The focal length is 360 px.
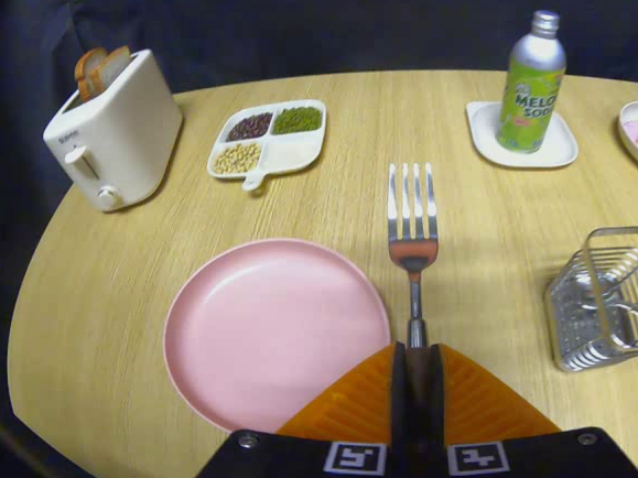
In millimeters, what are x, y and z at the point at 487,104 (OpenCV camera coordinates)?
(234, -223, 442)

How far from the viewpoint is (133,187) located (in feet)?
1.45

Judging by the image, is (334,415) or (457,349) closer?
(334,415)

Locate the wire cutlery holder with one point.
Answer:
[617,295]

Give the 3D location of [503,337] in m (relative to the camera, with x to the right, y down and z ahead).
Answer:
(0.149, 0.101, 0.268)

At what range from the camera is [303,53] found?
65.8 cm

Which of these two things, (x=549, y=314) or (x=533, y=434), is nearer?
(x=533, y=434)

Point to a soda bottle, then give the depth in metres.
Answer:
(530, 83), 0.287 metres

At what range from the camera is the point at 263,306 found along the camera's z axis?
1.094 ft

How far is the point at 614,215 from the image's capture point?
0.29 m

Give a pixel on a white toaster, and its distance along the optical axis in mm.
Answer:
(114,131), 372 mm

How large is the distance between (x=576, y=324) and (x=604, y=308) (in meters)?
0.07

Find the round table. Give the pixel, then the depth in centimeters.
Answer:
(476, 210), 35.1 centimeters

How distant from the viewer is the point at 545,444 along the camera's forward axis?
0.188 ft

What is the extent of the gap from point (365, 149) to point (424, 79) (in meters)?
0.23

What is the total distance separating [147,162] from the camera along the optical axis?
1.447ft

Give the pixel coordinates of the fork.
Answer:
(412,221)

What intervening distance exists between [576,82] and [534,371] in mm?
561

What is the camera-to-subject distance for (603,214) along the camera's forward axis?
30.1cm

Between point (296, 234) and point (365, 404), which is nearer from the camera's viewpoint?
point (365, 404)

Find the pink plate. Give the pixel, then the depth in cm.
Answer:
[256,332], 32.1 cm

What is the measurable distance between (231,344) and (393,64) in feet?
2.08

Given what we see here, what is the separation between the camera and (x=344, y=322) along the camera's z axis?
0.31m
